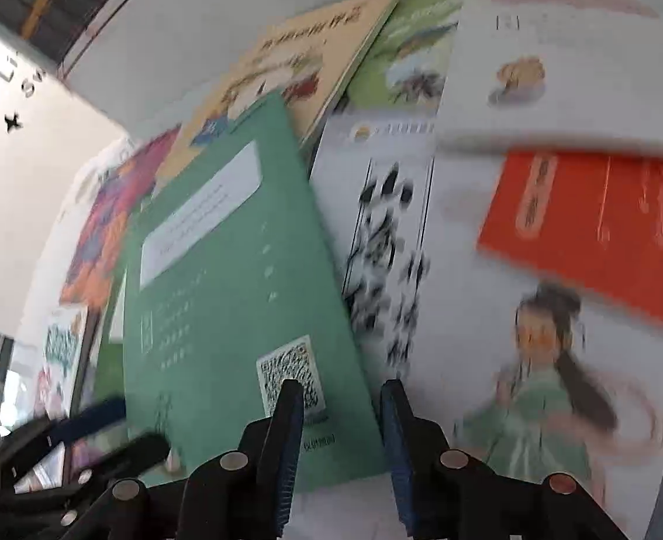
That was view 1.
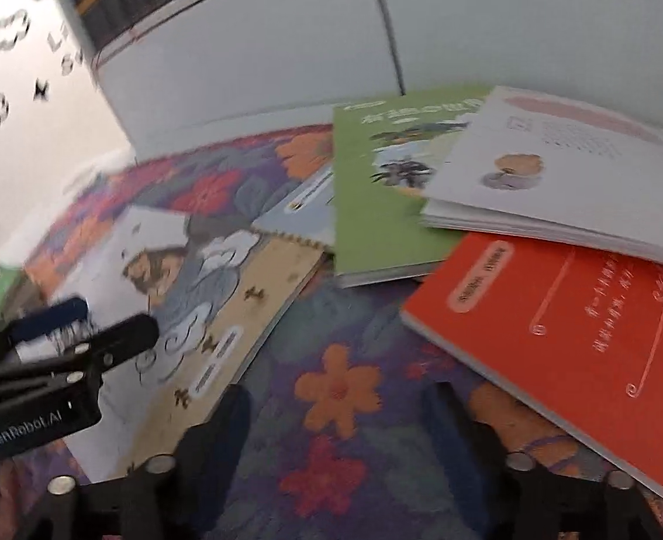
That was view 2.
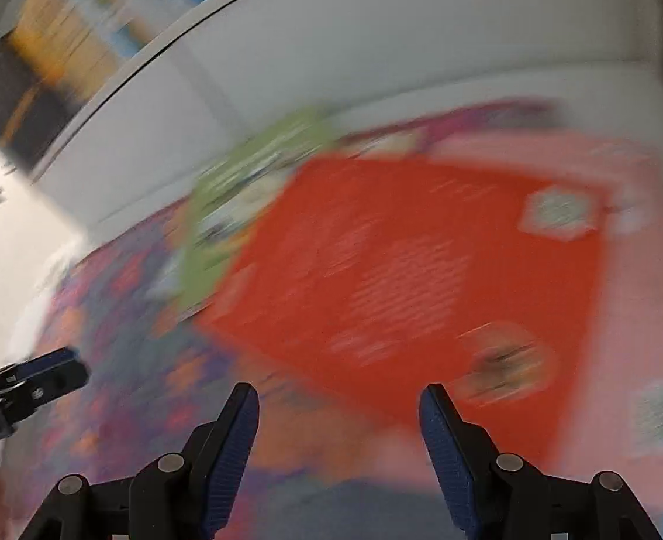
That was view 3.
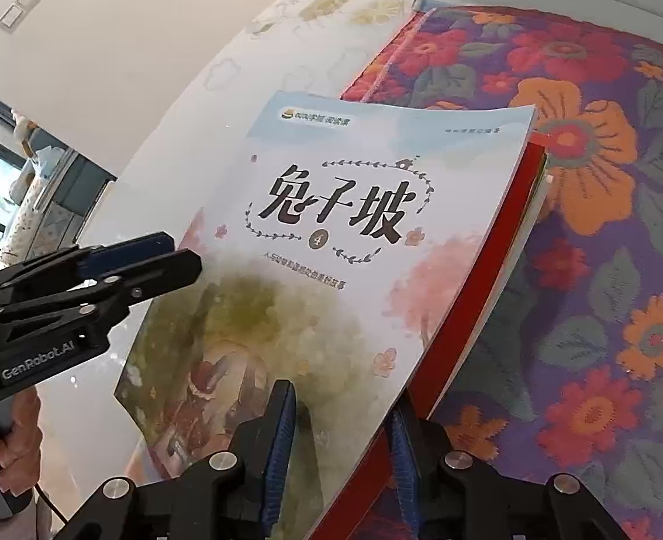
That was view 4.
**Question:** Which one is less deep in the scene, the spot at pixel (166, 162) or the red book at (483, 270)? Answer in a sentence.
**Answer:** That's the red book at (483, 270).

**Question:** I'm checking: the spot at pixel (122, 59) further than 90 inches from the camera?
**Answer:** Nope

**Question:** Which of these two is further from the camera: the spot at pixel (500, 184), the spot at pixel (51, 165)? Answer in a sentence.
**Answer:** The spot at pixel (51, 165) is further away.

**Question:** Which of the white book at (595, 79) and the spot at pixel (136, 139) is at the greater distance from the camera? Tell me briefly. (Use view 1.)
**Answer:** Farther: the spot at pixel (136, 139)

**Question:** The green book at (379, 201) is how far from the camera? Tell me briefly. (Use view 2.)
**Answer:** 6.9 inches.

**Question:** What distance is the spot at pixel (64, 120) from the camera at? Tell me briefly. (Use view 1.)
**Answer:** Roughly 48.3 inches.

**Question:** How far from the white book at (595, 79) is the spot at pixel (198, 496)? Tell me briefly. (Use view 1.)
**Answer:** Estimated: 7.9 inches.

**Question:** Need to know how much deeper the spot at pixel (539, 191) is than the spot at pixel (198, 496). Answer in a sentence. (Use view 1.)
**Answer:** I'd say 2.3 inches.

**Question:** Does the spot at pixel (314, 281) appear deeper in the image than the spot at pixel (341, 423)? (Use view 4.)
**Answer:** Yep

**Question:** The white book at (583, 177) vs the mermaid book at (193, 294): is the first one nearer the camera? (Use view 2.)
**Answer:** Yep

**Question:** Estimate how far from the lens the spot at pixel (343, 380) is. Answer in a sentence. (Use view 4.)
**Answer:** The depth is 5.0 inches.

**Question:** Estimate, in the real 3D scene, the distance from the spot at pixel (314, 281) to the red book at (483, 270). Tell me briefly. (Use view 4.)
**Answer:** ~2.7 inches

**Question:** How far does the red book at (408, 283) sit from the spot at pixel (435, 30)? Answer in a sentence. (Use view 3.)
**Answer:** That's roughly 10.5 inches.

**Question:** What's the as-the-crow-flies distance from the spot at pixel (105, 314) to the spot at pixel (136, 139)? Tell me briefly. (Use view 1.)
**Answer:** About 13.9 inches.

